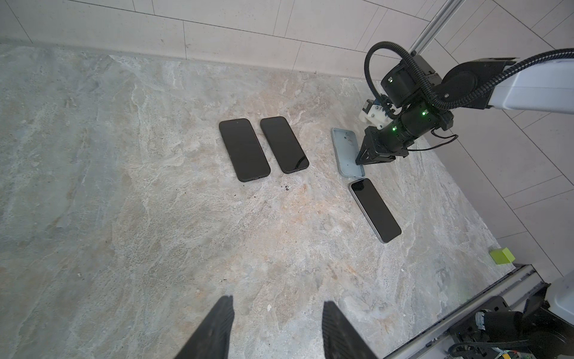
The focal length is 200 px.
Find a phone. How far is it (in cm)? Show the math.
Location: (284, 144)
Edges: (271, 117), (297, 170)
Apparent size = √((297 - 271)² + (170 - 117)²) = 59 px
Real size ≈ 14.9 cm
Distance from the camera = focal length × real size / apparent size = 200 × 14.9 / 59 = 50.5 cm
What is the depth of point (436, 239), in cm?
50.6
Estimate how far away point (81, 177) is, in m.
0.33
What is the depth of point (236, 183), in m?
0.41
